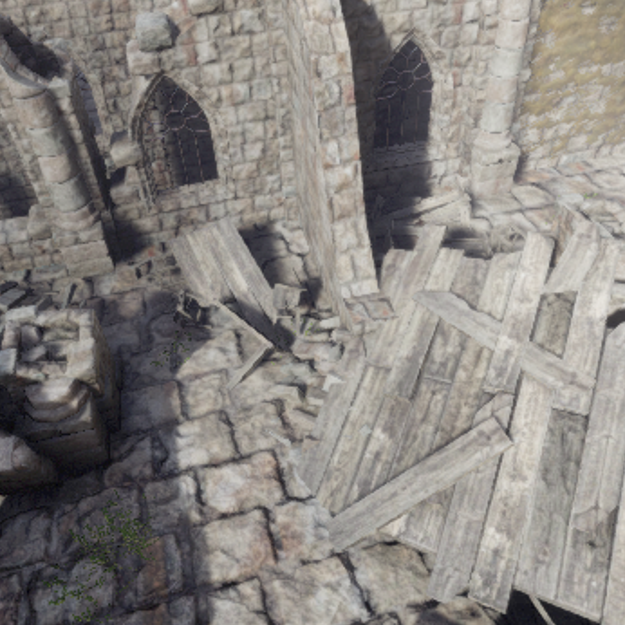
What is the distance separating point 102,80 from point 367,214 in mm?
7750

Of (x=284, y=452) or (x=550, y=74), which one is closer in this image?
(x=284, y=452)

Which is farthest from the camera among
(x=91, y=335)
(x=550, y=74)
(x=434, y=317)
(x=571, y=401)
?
(x=550, y=74)

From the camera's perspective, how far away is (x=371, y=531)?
28.4 ft

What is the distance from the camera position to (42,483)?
905cm

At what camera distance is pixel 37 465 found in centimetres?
858

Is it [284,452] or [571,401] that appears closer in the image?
[571,401]

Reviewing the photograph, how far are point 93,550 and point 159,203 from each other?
24.9ft

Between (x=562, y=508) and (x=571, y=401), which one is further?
(x=571, y=401)

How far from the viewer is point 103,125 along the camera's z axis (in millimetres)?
15388

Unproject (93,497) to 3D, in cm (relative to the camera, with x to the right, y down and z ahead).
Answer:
(-351, 290, 937)

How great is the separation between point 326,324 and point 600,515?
18.7ft

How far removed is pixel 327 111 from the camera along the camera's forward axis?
31.7 feet

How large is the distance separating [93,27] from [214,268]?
7.03 meters

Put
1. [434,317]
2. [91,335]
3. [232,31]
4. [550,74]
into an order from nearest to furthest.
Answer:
[91,335]
[434,317]
[232,31]
[550,74]

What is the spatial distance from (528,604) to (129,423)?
674 centimetres

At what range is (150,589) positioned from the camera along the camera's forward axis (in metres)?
8.40

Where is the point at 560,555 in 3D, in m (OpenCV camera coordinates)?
(3.13, 3.04, 7.78)

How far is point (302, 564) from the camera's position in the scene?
8.59 meters

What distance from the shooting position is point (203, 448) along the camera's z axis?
9931mm

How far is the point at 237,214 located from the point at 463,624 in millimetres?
9560

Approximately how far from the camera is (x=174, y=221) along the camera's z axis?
13.6m

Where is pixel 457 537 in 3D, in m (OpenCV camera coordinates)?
(1.96, 3.01, 8.26)
